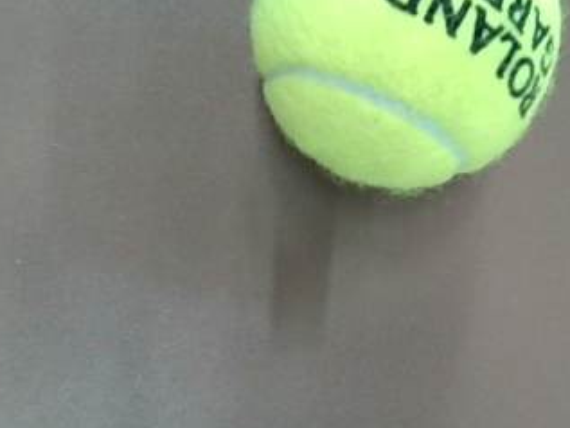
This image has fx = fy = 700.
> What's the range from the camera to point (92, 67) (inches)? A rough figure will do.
roughly 7 inches
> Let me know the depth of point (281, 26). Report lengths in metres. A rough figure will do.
roughly 0.14 metres
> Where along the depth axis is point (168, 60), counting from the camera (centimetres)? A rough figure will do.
roughly 18 centimetres
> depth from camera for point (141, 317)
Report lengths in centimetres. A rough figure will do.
roughly 19 centimetres
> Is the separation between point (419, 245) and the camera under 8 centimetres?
no
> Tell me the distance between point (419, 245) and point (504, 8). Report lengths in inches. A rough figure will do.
roughly 3 inches
